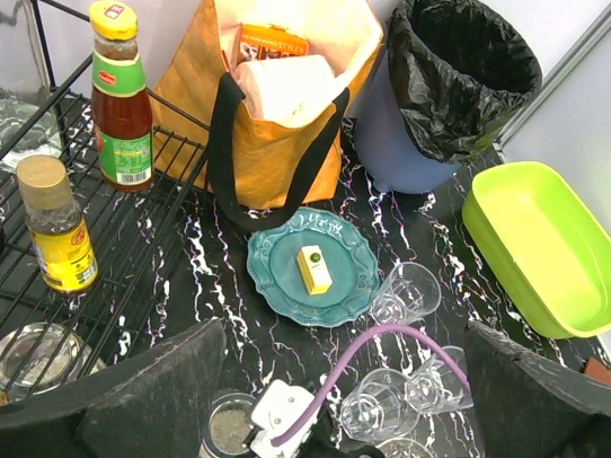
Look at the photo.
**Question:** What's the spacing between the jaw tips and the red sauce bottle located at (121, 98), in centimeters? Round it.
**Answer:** 34

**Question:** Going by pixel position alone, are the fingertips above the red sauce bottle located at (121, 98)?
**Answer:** no

